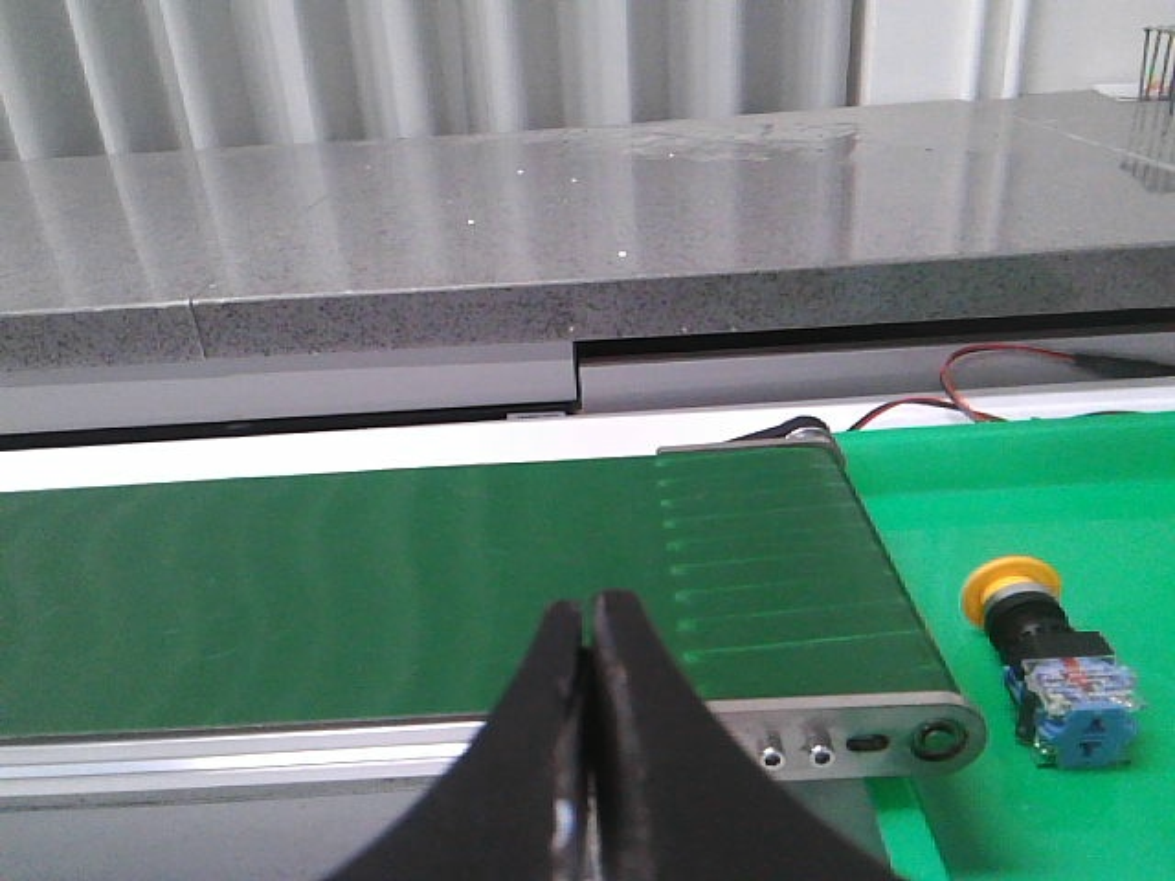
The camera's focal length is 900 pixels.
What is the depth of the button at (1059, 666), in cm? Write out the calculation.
True span ≈ 8.2 cm
Edges: (1012, 556), (1102, 767)
Apparent span = √((1102 - 1012)² + (767 - 556)²) = 229 px
Distance from the camera = focal length × true span / apparent span = 900 × 8.2 / 229 = 32.2 cm
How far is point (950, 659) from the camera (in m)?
0.372
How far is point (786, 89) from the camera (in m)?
1.093
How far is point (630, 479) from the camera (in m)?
0.374
